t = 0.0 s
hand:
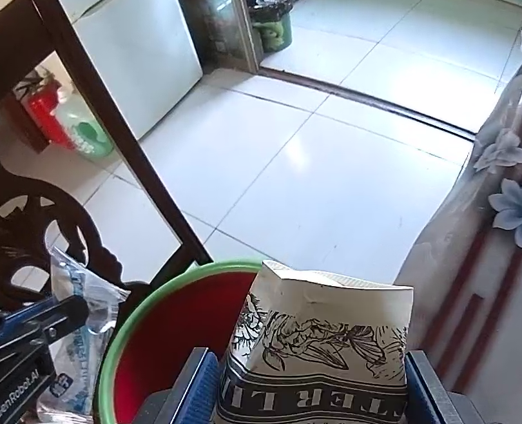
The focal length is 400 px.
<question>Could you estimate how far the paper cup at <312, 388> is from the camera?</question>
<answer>0.3 feet</answer>
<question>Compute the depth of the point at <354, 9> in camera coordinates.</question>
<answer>6.4 feet</answer>
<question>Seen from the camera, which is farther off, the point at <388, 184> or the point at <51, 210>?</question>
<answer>the point at <388, 184></answer>
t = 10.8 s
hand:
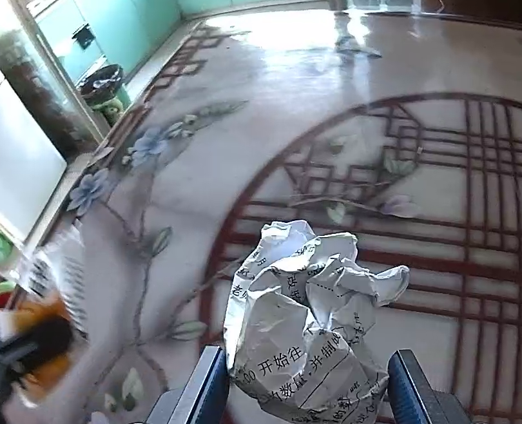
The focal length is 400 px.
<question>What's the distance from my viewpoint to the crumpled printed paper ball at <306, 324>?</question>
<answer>0.4 feet</answer>
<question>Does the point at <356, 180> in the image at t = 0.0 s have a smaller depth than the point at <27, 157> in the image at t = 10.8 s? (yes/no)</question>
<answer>yes</answer>
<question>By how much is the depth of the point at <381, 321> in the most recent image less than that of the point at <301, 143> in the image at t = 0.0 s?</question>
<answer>3.8 feet</answer>
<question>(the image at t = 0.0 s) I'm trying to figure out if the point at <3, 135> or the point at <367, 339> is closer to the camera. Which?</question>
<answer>the point at <367, 339></answer>
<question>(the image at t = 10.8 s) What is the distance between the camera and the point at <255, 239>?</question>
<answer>1.1 feet</answer>
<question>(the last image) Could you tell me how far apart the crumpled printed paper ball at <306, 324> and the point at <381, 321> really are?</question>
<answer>0.5 feet</answer>
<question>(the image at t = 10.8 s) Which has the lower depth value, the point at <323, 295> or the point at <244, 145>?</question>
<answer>the point at <323, 295></answer>
